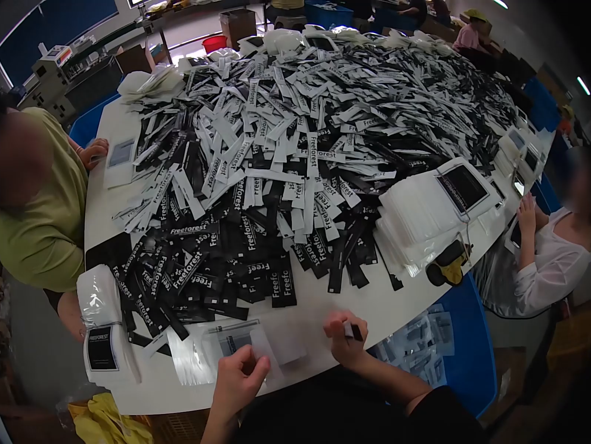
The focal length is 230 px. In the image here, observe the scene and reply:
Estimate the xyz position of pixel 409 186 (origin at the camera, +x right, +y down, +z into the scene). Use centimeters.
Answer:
(17.3, -5.3, 30.9)

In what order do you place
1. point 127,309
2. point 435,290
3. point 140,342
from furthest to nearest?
point 435,290, point 127,309, point 140,342

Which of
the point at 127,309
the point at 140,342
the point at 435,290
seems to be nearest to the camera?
the point at 140,342

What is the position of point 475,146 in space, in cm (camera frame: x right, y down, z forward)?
(69.4, -27.8, 62.1)

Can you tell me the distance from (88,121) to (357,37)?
1.879 metres

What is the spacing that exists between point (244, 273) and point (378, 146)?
1.311ft

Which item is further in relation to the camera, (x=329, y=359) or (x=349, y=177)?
(x=349, y=177)

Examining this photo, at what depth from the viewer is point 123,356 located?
0.936 feet

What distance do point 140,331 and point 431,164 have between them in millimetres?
751

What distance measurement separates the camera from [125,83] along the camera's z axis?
592mm

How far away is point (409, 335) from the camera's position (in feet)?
2.337

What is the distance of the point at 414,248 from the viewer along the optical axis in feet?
1.076

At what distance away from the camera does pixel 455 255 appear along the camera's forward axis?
0.416 m

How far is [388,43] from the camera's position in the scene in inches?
37.76

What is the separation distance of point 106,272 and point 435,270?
0.734 meters

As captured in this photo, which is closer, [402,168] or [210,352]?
[210,352]

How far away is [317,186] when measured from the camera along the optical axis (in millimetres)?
457

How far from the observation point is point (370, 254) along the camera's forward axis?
1.435 ft

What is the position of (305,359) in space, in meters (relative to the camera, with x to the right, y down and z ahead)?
(0.024, 0.243, 0.351)

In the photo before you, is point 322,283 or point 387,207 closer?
point 387,207

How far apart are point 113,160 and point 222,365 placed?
64.2 centimetres

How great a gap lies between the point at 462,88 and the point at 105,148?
165.7cm

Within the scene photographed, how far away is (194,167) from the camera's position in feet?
1.426
